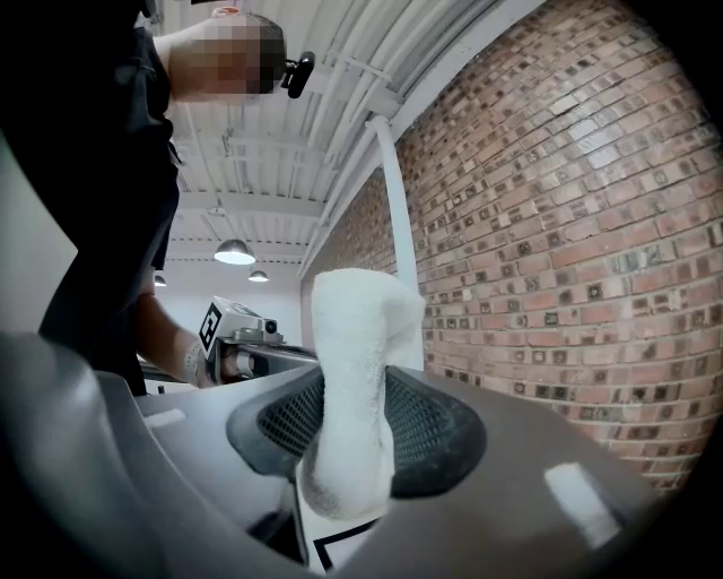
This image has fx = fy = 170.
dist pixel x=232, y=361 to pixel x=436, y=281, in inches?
32.2 inches
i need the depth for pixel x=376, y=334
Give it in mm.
The camera is 104 millimetres from pixel x=376, y=334.
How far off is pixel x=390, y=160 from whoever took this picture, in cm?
It's about 84.8 centimetres away.
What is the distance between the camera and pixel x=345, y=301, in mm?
Somewhere near 108 millimetres.
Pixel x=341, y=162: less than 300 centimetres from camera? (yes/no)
Yes
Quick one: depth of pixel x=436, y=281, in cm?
It's about 78.7 centimetres away.
